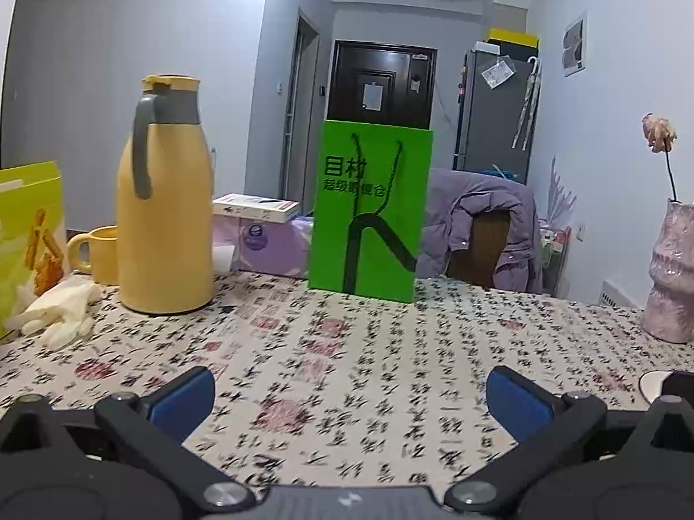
Query: Which half of the photo should I crop off to keep the yellow jug, right or left?
Result: right
Query: To centre the yellow jug in the next shot, should the wrist yaw left or right?
Result: left
